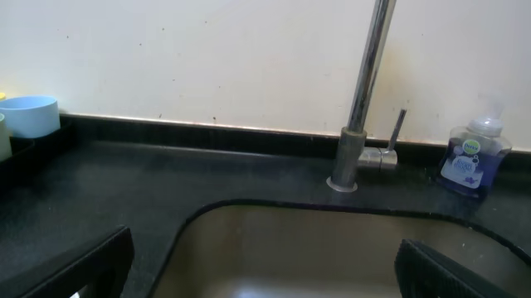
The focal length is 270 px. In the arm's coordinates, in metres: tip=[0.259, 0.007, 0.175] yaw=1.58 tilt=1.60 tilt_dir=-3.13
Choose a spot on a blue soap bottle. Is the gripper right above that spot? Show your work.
Blue soap bottle: pixel (470, 161)
Where the gripper would land: below the picture
Error right in the picture ≈ 0.305 m
Error up in the picture ≈ 0.286 m
Picture right, in the arm's axes = (cos(yaw), sin(yaw)) = (cos(1.58), sin(1.58)) = (-0.009, 1.000)
Picture up, in the arm's axes = (-sin(yaw), cos(yaw)) = (-1.000, -0.009)
Move = error right × picture right + error up × picture up = 0.305 × (-0.009, 1.000) + 0.286 × (-1.000, -0.009) = (-0.289, 0.302) m
Target = tip + move = (0.259, 0.007) + (-0.289, 0.302) = (-0.030, 0.309) m
Length of the move = √((-0.289)² + 0.302²) = 0.418 m
Lined up (within 0.02 m)? 0.418 ≥ 0.02, so no
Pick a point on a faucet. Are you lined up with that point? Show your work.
Faucet: pixel (364, 98)
Where the gripper would land: below the picture
Error right in the picture ≈ 0.127 m
Error up in the picture ≈ 0.281 m
Picture right, in the arm's axes = (cos(yaw), sin(yaw)) = (cos(1.58), sin(1.58)) = (-0.009, 1.000)
Picture up, in the arm's axes = (-sin(yaw), cos(yaw)) = (-1.000, -0.009)
Move = error right × picture right + error up × picture up = 0.127 × (-0.009, 1.000) + 0.281 × (-1.000, -0.009) = (-0.282, 0.124) m
Target = tip + move = (0.259, 0.007) + (-0.282, 0.124) = (-0.023, 0.131) m
Length of the move = √((-0.282)² + 0.124²) = 0.308 m
Lined up (within 0.02 m)? 0.308 ≥ 0.02, so no
